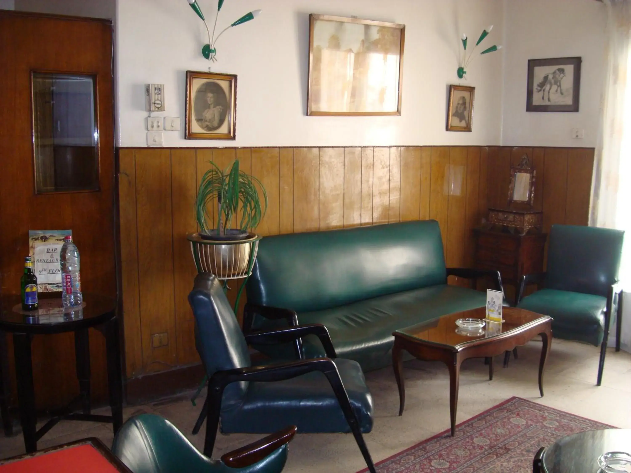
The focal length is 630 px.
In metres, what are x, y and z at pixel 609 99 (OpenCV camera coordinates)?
(2.13, -1.00, 4.59)

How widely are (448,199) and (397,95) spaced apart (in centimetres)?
101

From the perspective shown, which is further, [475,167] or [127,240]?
[475,167]

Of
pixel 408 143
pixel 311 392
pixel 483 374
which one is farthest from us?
pixel 408 143

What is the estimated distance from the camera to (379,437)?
3207mm

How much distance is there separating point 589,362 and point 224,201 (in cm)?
274

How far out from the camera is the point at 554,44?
503 centimetres

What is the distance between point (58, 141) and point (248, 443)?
6.14 feet

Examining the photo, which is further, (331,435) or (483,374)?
(483,374)

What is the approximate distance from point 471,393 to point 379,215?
4.94ft

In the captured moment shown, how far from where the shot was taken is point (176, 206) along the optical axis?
3.66 meters

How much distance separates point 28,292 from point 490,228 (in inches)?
142

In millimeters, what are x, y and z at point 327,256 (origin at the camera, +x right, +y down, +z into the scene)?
(76, 131, 4059)

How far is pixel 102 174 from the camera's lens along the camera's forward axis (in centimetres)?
345

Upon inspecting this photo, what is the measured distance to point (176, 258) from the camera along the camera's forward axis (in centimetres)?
370

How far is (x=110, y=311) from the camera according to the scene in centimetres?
294

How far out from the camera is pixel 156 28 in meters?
3.48

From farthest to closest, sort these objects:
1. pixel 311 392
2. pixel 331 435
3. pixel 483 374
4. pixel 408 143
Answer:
pixel 408 143
pixel 483 374
pixel 331 435
pixel 311 392

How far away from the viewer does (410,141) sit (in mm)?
4820

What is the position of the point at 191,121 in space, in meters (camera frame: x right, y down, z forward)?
(-0.72, -0.67, 3.67)

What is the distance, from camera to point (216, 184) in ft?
12.0

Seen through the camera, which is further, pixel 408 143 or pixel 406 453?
pixel 408 143

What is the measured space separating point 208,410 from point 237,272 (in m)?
0.93
